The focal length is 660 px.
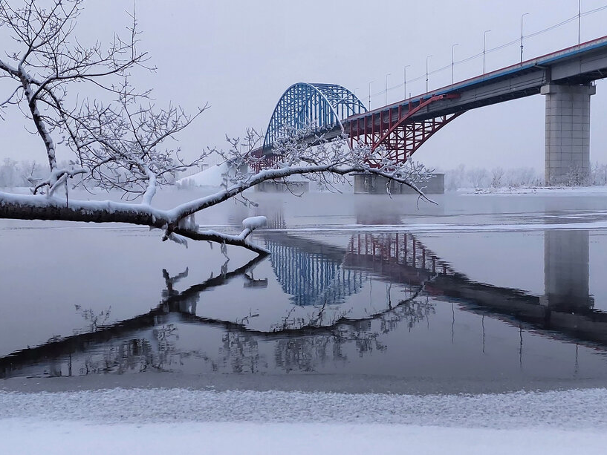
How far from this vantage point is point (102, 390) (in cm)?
590

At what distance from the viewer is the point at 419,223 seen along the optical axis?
80.6 feet

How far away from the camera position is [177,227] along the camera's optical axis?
1167 cm

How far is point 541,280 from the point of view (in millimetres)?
11119

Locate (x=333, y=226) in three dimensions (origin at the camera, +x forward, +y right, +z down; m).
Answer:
(23.63, 1.10, -0.03)

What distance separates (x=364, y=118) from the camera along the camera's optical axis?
6174cm

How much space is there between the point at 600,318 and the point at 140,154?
8.33 meters

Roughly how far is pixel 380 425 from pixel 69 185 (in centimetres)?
851

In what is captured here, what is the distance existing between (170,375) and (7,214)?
3521 mm

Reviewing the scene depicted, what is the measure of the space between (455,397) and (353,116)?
60665 millimetres

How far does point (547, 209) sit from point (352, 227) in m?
16.3

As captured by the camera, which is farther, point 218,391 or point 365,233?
point 365,233

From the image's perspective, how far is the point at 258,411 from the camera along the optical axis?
5.19 m

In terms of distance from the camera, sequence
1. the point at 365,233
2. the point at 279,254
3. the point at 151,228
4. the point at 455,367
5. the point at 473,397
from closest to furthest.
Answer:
the point at 473,397 → the point at 455,367 → the point at 151,228 → the point at 279,254 → the point at 365,233

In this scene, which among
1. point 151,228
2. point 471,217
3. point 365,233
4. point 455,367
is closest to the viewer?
point 455,367

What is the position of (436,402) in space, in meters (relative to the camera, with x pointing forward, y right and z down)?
(5.31, 1.09, 1.44)

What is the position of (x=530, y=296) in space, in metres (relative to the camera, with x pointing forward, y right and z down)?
(9.77, 3.46, 1.05)

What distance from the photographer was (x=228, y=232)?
69.2 feet

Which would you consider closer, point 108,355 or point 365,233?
point 108,355

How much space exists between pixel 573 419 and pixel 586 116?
2078 inches

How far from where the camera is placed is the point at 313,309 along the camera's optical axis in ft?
30.6

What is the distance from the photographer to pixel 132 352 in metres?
7.23

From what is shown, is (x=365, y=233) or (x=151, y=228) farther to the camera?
(x=365, y=233)
